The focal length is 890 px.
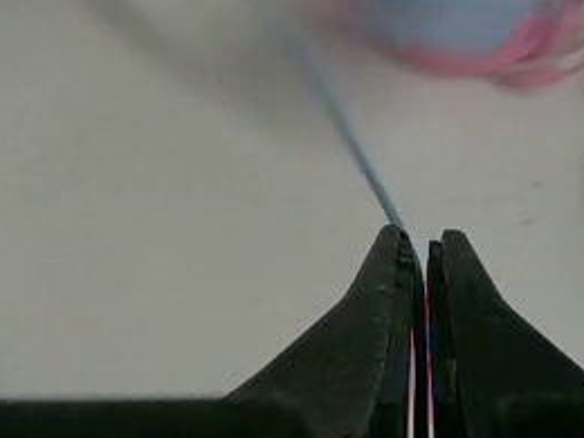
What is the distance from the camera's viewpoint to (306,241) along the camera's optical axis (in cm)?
47.1

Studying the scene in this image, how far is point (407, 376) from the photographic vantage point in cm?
8.8

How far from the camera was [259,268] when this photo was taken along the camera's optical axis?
0.459 m

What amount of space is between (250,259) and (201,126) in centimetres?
7.7

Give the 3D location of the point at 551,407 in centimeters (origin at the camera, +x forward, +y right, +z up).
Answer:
(3.4, 1.0, -0.7)

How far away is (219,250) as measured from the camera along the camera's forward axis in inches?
18.01

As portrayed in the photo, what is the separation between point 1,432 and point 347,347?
0.194 ft

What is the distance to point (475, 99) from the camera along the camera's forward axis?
1.754 ft

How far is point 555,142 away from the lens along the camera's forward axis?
0.539 metres

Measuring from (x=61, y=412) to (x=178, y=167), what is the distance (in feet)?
1.431

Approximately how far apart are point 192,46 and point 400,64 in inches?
4.94

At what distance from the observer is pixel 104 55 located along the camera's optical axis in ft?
1.583

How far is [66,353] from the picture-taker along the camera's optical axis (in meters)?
0.421

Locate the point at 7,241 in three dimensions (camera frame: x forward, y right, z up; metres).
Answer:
(0.434, -0.129, -0.009)

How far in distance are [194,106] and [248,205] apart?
0.063m

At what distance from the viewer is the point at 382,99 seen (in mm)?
517

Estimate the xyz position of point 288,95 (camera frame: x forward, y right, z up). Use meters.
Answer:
(0.502, -0.001, 0.070)
